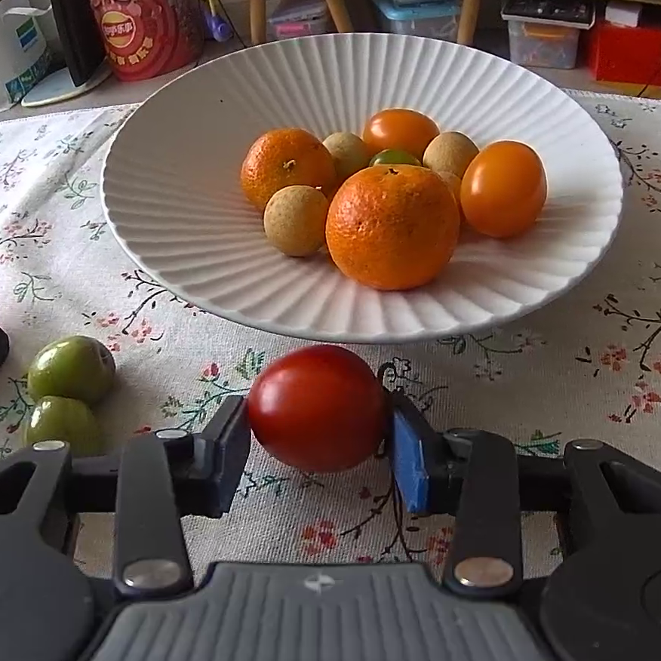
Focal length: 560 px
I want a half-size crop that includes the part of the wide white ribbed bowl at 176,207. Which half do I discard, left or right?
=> Right.
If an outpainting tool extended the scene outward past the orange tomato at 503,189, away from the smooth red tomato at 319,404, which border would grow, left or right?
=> Right.
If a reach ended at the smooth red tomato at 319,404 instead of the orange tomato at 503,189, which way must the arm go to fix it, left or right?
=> Right.
